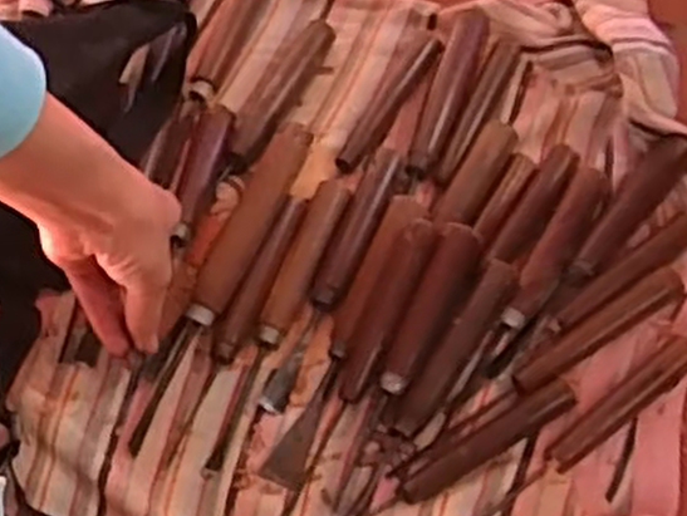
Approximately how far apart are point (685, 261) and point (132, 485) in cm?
34.3

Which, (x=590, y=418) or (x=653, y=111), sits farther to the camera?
(x=653, y=111)

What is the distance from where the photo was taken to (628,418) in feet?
1.82

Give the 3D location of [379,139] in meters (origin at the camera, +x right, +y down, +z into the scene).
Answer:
(0.022, -0.074, 0.638)

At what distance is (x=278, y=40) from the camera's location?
67.6 cm

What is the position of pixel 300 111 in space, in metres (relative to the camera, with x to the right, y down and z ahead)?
(-0.028, -0.094, 0.649)

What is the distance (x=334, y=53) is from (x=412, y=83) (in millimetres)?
62

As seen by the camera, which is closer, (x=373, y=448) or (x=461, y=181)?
(x=373, y=448)

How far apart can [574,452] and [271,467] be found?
162 mm

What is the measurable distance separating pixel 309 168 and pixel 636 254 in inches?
7.89

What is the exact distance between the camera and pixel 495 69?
669mm

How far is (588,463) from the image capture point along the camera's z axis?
21.66 inches

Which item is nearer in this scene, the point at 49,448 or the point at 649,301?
the point at 49,448

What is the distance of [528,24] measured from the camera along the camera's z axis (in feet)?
2.22

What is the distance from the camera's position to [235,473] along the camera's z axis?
53.3 centimetres

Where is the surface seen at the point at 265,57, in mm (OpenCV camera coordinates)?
(-51, -131, 664)

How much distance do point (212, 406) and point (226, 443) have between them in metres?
0.02

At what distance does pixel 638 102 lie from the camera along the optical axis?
0.62 m

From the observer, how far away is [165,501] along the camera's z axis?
51.9 cm

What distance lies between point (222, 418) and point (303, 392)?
47 mm

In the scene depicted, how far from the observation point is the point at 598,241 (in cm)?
60.5
